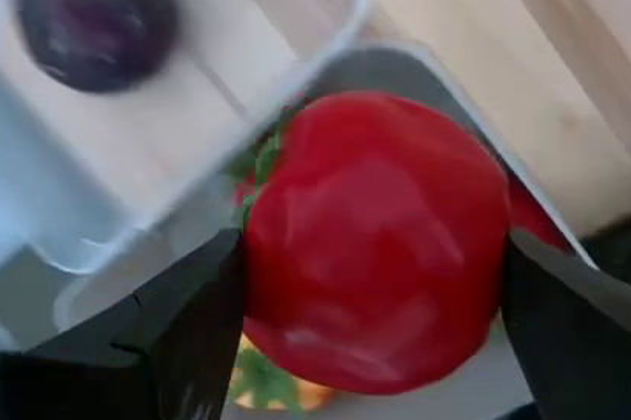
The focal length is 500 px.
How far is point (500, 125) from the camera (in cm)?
22.7
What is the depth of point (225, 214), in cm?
27.5
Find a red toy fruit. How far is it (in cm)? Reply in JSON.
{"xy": [374, 240], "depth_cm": 9.1}
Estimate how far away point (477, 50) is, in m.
0.22
